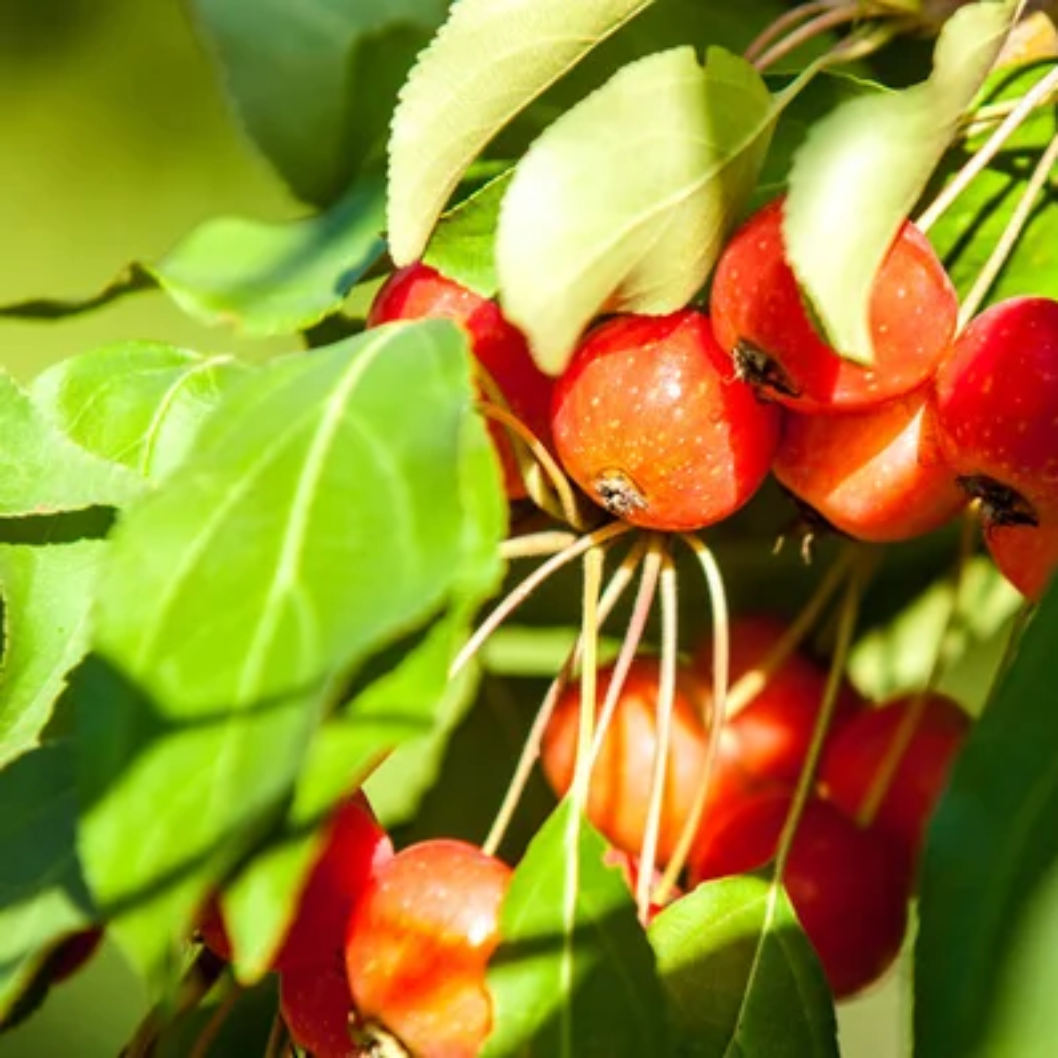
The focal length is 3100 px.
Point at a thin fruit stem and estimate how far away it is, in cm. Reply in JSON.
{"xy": [660, 732], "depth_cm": 31.5}
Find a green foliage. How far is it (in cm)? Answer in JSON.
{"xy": [631, 195], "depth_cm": 27.7}
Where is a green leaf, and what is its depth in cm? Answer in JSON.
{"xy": [269, 604], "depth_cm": 25.0}
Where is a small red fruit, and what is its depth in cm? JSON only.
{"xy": [796, 338], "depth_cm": 27.5}
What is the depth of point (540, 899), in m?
0.285
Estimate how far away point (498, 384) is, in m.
0.303
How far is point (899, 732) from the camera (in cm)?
35.6
